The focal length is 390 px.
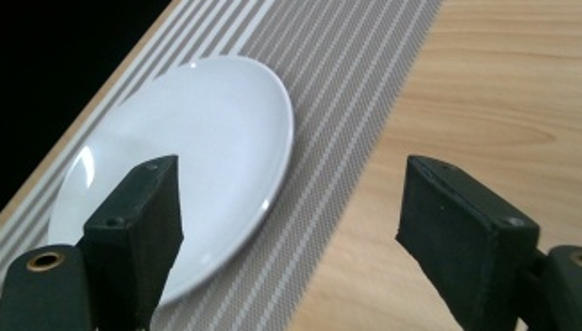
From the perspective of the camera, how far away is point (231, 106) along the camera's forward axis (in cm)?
27.8

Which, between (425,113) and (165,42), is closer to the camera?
(425,113)

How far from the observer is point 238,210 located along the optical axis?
224 millimetres

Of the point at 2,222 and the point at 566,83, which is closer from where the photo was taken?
the point at 566,83

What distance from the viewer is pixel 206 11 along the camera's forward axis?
0.387m

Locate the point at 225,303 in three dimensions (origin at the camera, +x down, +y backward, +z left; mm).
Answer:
(72, -202, 35)

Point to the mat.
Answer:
[347,79]

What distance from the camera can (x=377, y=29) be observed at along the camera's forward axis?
26.7 centimetres

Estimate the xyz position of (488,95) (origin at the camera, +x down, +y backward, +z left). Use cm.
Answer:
(-3.6, -20.7, -10.1)

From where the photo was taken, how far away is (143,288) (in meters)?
0.074

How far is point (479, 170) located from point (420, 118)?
0.043m

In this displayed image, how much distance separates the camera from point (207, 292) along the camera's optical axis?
21.0 cm

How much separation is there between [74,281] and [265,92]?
21.1cm

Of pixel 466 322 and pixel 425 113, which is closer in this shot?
pixel 466 322

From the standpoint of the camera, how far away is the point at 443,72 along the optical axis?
8.89 inches

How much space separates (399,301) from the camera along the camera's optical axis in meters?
0.170

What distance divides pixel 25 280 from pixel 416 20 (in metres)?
0.258

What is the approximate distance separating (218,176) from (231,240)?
5.9 centimetres

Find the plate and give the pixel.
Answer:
[182, 163]
